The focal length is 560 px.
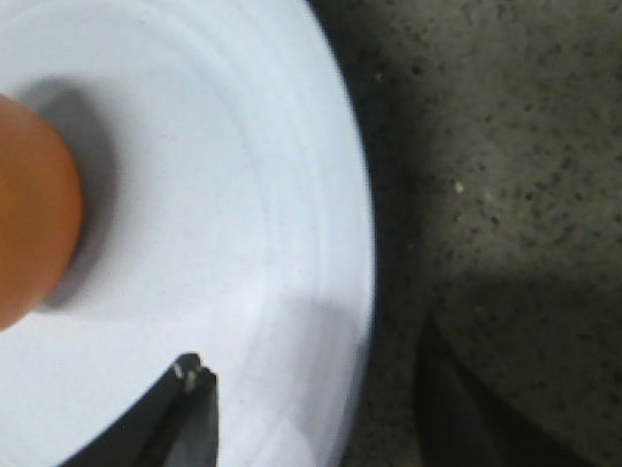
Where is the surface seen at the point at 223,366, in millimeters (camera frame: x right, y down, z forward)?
(-26, 39, 167)

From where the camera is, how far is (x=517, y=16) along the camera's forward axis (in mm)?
141

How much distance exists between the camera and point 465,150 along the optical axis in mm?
145

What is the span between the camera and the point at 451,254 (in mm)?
146

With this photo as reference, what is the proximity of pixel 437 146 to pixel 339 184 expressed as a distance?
0.033 metres

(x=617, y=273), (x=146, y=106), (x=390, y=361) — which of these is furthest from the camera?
(x=146, y=106)

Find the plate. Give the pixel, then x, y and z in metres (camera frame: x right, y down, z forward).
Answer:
(281,205), at (-0.008, -0.008, 0.156)

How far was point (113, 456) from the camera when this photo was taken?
3.01 inches

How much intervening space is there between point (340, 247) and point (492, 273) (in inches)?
1.56

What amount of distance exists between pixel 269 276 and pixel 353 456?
0.178 feet

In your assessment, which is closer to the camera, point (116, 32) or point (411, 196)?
point (411, 196)

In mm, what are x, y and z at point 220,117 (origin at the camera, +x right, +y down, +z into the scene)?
(-27, -34, 165)

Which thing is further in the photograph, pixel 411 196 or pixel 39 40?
pixel 39 40

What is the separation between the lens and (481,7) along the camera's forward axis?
0.144 meters

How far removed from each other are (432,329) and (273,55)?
0.267ft

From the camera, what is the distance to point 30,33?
19.0 cm

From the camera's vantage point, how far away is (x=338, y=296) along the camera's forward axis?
135 mm

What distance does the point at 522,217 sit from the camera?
14.0 centimetres
